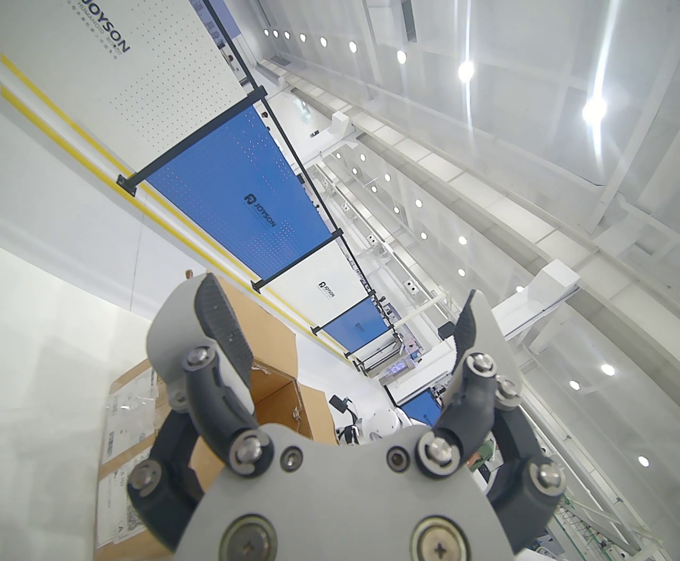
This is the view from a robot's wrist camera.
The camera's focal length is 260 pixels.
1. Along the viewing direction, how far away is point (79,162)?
Maybe 1.41 m.
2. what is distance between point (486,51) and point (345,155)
roughly 4.83 m
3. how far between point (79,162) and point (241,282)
My estimate is 1.49 m.
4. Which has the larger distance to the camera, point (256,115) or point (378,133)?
It would be point (378,133).
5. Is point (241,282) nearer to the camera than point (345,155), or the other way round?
Point (241,282) is closer.
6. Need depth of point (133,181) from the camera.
That's 1.72 m.
